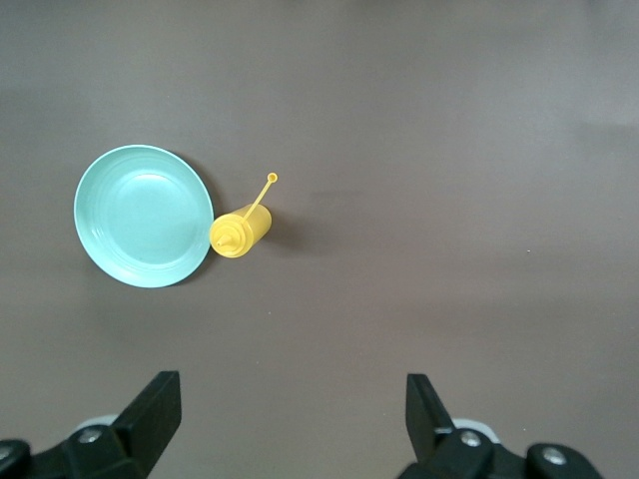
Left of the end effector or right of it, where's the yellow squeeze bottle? Left.
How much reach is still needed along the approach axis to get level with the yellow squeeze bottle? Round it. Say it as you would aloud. Ten inches.
